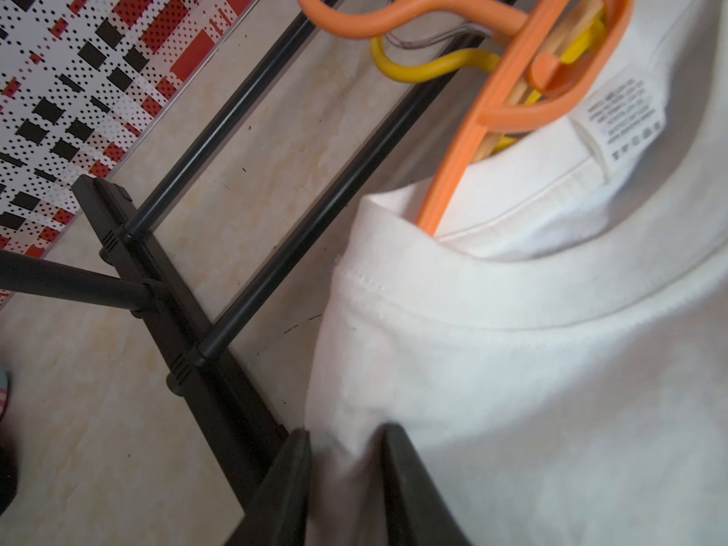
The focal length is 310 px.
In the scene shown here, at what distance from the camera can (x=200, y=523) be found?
0.235m

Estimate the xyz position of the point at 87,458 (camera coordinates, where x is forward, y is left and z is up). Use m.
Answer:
(0.278, 0.268, -0.167)

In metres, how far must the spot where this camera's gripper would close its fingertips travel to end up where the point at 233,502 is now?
0.204

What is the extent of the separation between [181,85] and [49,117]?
160mm

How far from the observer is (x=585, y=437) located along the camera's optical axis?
0.087 m

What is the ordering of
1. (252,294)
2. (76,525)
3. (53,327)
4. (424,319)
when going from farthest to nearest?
(53,327) > (76,525) > (252,294) > (424,319)

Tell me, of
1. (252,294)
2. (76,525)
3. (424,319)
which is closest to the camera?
(424,319)

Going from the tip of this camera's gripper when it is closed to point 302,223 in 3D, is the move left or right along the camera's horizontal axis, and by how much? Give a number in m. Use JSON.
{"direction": "left", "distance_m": 0.042}

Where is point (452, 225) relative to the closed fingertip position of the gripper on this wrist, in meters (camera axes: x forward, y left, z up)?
(0.004, -0.034, 0.064)

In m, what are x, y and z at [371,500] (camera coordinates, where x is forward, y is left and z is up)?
(0.083, -0.002, -0.057)

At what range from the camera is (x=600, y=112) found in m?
0.107

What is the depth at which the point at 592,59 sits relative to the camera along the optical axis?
0.337 ft

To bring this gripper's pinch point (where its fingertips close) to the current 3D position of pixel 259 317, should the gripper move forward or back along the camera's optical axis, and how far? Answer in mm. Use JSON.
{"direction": "forward", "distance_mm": 169}

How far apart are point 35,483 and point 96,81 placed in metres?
0.424

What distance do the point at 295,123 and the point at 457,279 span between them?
27.7cm

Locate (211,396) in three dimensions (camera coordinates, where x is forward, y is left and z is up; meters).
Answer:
(0.217, 0.112, -0.085)

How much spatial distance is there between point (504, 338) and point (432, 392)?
0.025 metres

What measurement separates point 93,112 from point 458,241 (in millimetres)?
497

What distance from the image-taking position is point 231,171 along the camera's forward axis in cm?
31.5

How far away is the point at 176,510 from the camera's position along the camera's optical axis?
243mm

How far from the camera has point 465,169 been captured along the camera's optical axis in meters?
0.099

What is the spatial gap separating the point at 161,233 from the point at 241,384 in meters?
0.193

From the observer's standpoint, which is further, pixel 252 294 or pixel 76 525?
pixel 76 525

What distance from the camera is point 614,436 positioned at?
0.282 ft

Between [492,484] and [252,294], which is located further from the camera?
[252,294]

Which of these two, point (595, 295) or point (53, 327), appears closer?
point (595, 295)

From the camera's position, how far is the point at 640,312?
0.093 meters
